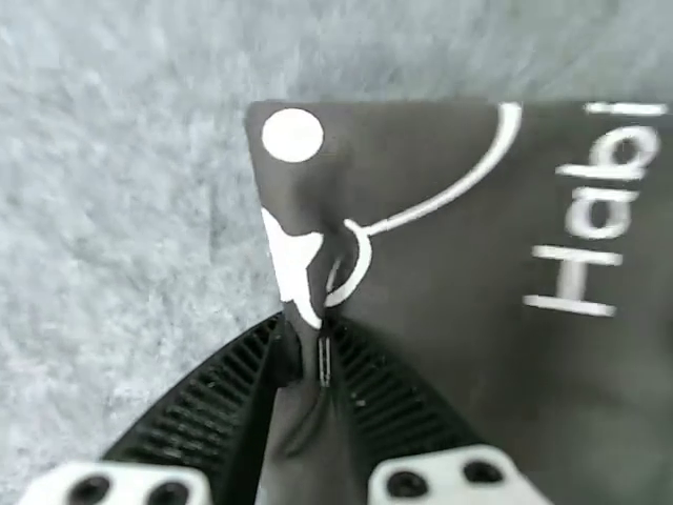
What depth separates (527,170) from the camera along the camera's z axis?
0.12 metres

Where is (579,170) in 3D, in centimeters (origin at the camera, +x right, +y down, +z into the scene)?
(6.6, -1.9, 12.5)

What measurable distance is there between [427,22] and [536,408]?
10.9cm

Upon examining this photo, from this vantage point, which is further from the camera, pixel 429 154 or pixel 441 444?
pixel 429 154

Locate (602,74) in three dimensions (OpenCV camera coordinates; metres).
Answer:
(0.072, -0.044, 0.124)

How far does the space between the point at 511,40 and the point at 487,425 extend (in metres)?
0.10

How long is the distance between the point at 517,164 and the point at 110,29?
105 millimetres

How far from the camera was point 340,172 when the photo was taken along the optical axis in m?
0.12

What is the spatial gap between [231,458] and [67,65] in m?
0.10

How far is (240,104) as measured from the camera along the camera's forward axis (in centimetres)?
12.0

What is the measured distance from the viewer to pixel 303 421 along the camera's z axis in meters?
0.13

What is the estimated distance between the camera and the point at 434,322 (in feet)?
0.44

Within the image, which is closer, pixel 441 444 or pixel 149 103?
pixel 441 444

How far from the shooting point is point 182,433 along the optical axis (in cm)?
8.6

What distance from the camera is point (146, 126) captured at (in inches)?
4.73

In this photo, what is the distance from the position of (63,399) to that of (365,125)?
4.58 inches

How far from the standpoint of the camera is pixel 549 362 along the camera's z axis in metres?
0.14

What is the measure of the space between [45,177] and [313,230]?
6.9cm

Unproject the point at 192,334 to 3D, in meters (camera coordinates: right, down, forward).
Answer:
(-0.038, 0.025, 0.137)

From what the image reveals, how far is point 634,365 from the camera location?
0.13 m
